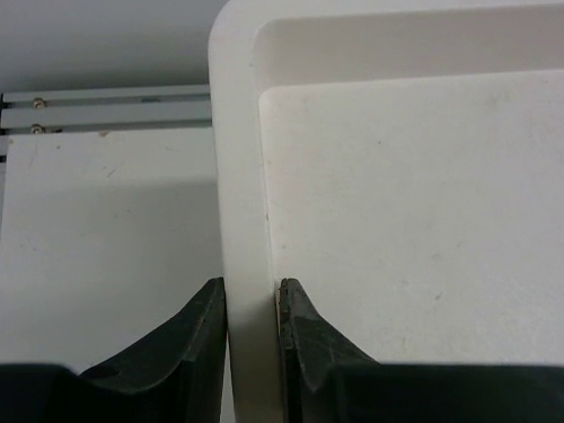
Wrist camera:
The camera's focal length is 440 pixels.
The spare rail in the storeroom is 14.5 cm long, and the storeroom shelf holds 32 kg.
Input: The spot at (x=21, y=209) further away than the container at (x=238, y=133)? Reply YES or NO.
Output: YES
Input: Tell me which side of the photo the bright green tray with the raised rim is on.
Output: The tray with the raised rim is on the right, but it is white or cream rather than bright green.
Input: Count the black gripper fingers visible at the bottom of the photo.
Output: Two.
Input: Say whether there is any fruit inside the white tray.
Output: No, there isn't.
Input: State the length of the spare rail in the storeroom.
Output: The spare rail in the storeroom is 14.5 cm long.
